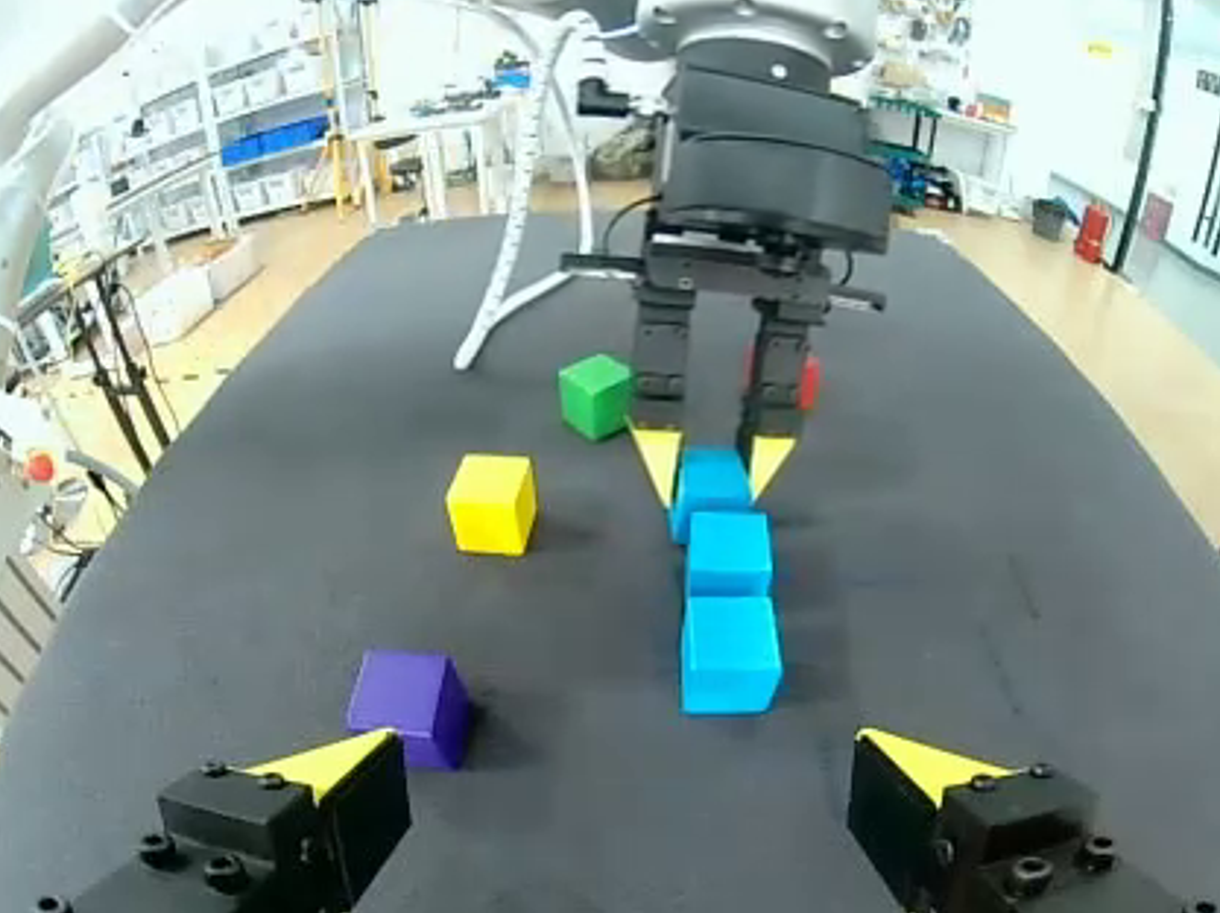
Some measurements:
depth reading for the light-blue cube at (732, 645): 20 centimetres
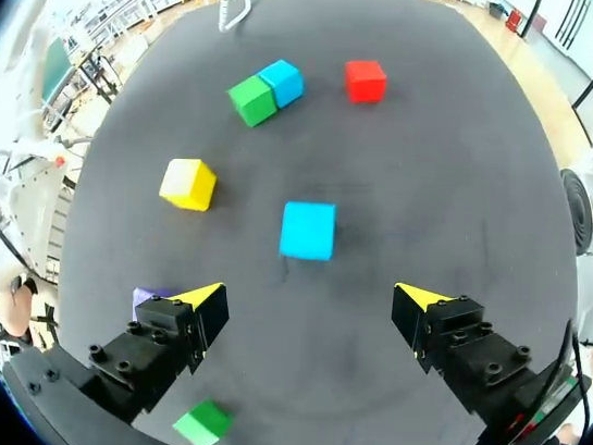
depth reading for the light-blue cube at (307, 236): 13 centimetres
